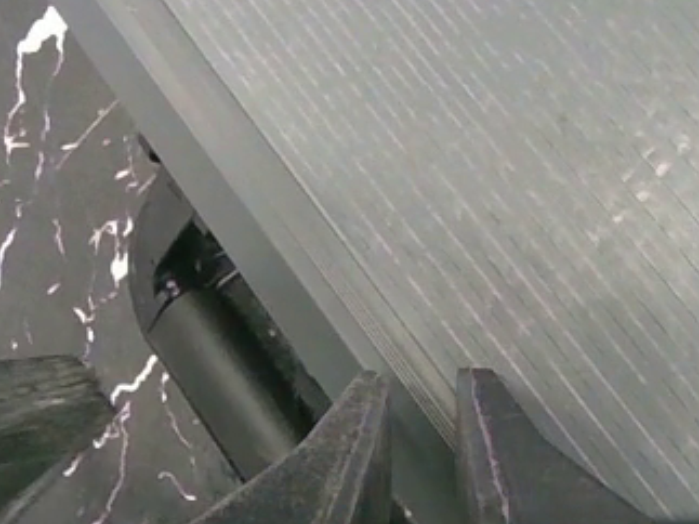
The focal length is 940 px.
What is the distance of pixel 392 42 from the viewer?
0.161m

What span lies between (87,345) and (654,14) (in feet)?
0.670

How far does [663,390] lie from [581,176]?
0.119 feet

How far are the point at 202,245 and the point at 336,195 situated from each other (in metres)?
0.090

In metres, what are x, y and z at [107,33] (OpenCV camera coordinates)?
(-0.045, -0.043, 0.182)

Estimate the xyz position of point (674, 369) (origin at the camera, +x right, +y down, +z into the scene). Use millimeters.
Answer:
(50, 17, 141)

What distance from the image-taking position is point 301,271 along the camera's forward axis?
0.539 ft

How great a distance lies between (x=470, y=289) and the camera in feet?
0.504

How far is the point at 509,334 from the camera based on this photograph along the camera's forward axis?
151 millimetres

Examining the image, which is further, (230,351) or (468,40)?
(230,351)

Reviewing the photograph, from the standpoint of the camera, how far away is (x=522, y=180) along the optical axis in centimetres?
15.2

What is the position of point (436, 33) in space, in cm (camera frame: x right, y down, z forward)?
(1.5, -3.9, 15.9)

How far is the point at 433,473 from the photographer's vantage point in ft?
0.507

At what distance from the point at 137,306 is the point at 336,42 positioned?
5.24 inches

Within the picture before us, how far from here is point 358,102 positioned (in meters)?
0.163

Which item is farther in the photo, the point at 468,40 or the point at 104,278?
the point at 104,278

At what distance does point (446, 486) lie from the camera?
15.4 cm

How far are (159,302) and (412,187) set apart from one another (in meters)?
0.121

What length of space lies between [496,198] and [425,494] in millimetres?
50

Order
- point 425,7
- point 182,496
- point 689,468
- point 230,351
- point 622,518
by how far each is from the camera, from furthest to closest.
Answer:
point 182,496 → point 230,351 → point 425,7 → point 689,468 → point 622,518

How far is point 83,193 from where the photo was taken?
29.8cm

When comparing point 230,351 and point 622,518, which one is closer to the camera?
point 622,518

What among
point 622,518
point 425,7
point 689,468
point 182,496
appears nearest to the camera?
point 622,518
